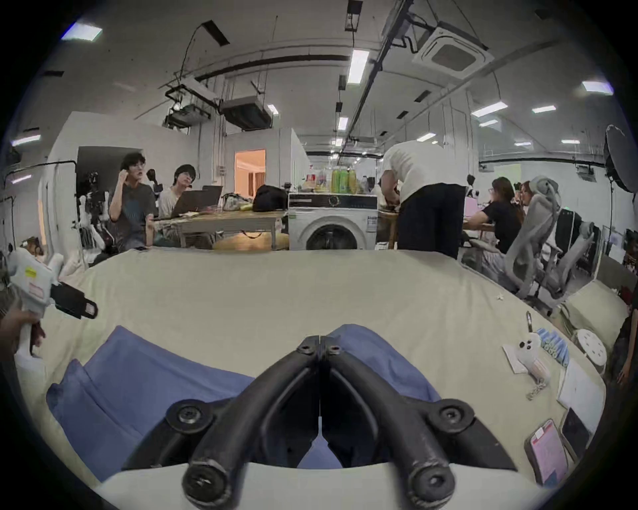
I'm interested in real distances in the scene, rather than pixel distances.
range the spot at pixel (352, 130) to the spot at pixel (192, 142) = 5.83 m
viewer distance to the spot at pixel (192, 142) = 4.36 m
depth reading for the spot at pixel (397, 116) = 6.42 m
the spot at pixel (451, 287) camera distance = 0.51 m
